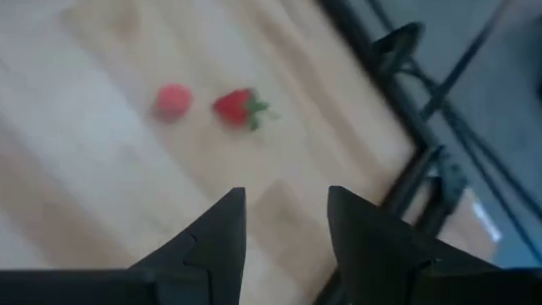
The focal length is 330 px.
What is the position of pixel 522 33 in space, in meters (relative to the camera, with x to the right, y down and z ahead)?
(2.046, -0.978, 2.736)

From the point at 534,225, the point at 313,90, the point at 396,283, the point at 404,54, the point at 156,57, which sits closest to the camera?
the point at 396,283

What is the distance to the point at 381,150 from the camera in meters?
0.39

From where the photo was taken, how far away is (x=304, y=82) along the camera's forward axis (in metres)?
0.35

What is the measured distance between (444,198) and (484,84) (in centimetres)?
231.5

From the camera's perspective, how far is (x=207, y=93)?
0.960ft

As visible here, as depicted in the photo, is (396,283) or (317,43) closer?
(396,283)

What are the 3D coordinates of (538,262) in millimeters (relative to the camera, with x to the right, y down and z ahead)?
(1742, 718, 2241)

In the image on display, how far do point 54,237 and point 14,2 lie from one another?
0.17 meters

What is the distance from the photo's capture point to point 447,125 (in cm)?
198.6

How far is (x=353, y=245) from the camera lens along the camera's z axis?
8.5cm

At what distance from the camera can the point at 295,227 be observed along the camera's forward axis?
316 millimetres

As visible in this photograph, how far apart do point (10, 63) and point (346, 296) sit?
33.3cm

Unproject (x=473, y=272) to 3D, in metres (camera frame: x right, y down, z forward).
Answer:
(0.028, 0.017, 0.047)

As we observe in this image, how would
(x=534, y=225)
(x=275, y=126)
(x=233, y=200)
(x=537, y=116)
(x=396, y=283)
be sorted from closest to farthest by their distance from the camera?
(x=396, y=283) < (x=233, y=200) < (x=275, y=126) < (x=534, y=225) < (x=537, y=116)

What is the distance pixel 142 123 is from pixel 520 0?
11.853 feet

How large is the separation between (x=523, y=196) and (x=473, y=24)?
1231mm

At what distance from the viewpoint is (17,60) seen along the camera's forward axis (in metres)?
0.22

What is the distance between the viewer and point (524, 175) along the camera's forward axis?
2348 millimetres

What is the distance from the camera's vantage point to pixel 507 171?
2245 mm

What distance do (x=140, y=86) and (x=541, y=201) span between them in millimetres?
2968

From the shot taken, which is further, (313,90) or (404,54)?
(404,54)

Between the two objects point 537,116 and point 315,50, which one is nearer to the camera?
point 315,50
